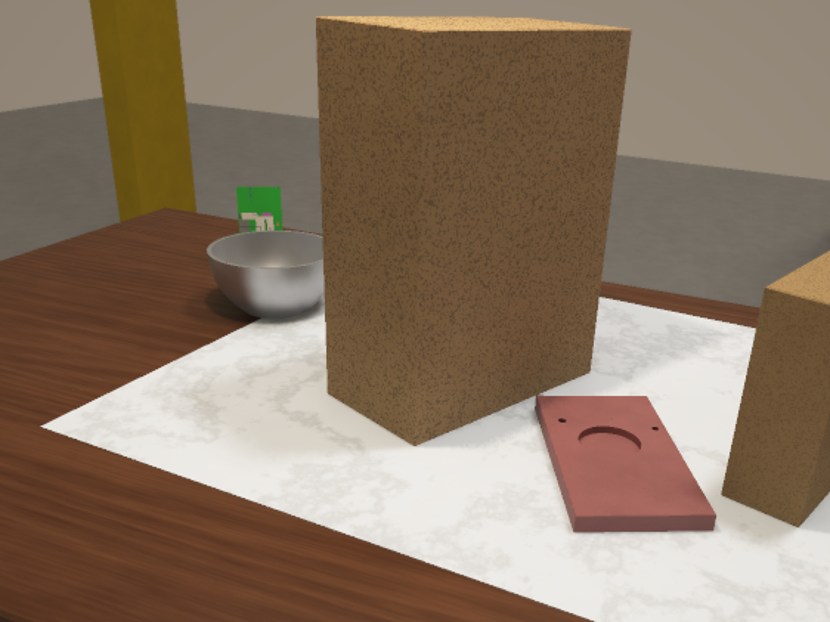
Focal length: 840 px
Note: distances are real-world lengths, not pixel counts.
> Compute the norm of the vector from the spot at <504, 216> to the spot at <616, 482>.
~17.5 cm.
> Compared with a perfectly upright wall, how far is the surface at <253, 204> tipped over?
~0°.
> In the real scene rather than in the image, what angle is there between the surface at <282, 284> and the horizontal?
~79°.
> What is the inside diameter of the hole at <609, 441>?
~4.0 cm.
